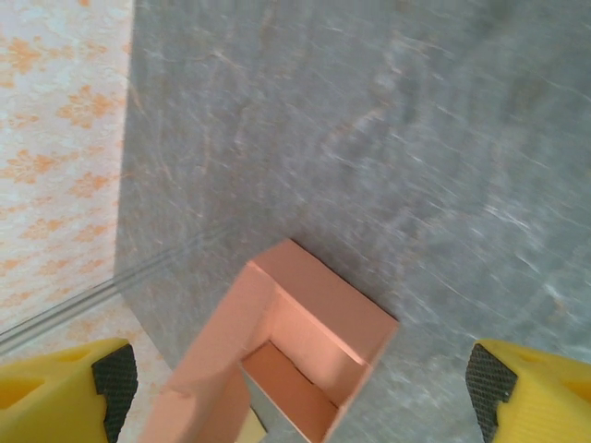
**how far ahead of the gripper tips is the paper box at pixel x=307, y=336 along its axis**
About 17.0 cm.

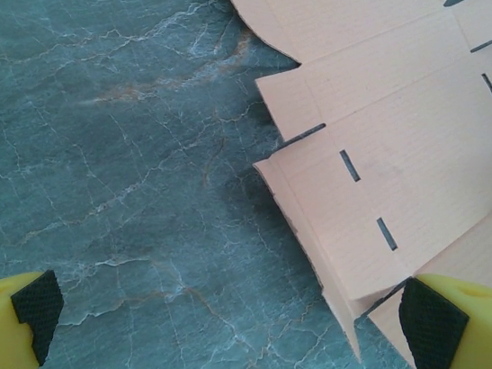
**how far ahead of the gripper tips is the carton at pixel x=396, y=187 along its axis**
About 12.0 cm.

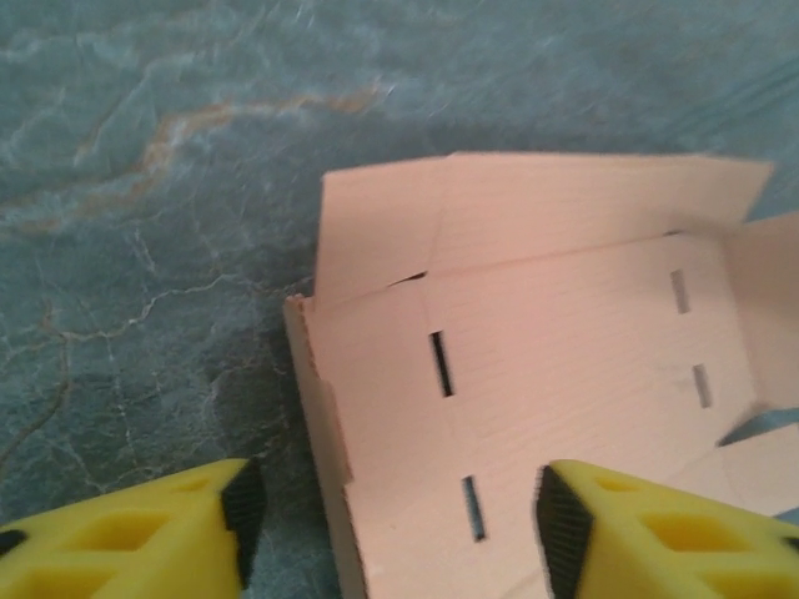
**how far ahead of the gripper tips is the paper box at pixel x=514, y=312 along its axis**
About 8.6 cm.

